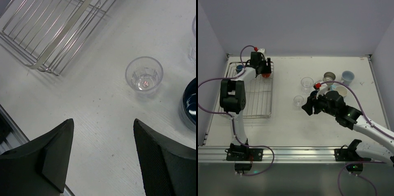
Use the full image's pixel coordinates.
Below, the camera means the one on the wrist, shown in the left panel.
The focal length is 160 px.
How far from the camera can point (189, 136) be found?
0.279m

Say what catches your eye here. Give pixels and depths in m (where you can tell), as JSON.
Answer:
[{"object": "small faceted clear glass", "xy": [145, 73]}, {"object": "matt white table", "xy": [92, 98], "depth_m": 0.364}]

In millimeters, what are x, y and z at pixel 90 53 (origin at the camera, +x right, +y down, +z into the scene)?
(-17, -109, 397)

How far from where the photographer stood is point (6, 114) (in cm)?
44.1

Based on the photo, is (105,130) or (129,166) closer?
(129,166)

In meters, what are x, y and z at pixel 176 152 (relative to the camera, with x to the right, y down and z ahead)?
(0.035, 0.024, 0.069)

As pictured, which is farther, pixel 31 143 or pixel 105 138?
pixel 105 138

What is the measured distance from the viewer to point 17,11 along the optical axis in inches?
21.10

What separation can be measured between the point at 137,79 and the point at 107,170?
19.3cm

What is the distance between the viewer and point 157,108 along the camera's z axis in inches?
12.23

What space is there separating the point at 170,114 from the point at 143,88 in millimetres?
73

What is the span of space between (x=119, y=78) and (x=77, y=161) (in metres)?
0.200

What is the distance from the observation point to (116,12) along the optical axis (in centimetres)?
40.3

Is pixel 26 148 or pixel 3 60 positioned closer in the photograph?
pixel 26 148

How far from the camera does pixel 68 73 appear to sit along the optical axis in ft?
1.326

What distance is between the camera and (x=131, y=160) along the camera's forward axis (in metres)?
0.302

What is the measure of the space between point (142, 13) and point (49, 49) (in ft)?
0.773

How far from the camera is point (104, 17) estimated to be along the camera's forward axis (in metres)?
0.412
